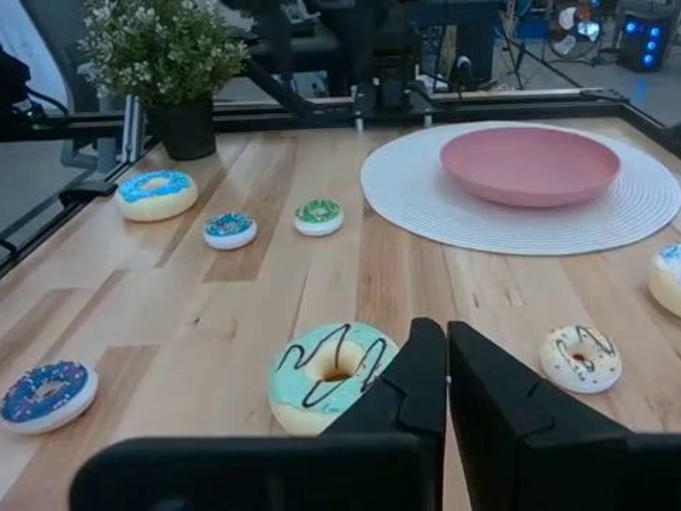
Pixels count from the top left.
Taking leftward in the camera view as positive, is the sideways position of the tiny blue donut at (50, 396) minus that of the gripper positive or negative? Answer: positive
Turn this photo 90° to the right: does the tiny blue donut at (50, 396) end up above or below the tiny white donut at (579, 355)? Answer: above
